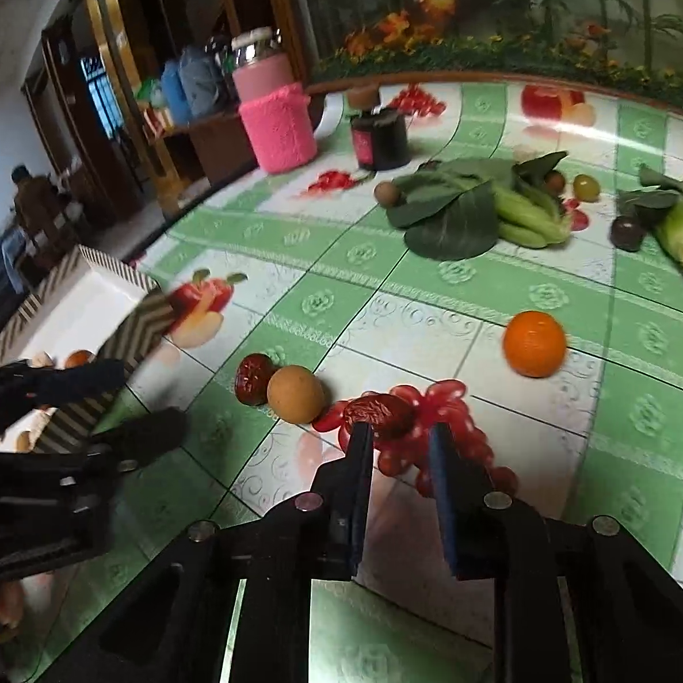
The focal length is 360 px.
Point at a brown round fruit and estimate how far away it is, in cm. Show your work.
Position in the image: (255, 372)
Edges: (245, 404), (262, 353)
Span in the image = sqrt((262 - 245)**2 + (404 - 353)**2) = 54 px
Actual span ~ 2.7 cm
Depth = focal length * actual span / span in the image = 360 * 2.7 / 54 = 18.0 cm
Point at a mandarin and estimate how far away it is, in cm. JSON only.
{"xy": [533, 338], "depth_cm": 14.7}
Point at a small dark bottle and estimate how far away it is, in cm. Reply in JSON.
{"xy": [380, 130], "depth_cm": 30.0}
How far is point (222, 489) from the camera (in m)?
0.14
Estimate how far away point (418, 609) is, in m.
0.10
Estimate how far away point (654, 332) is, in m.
0.16
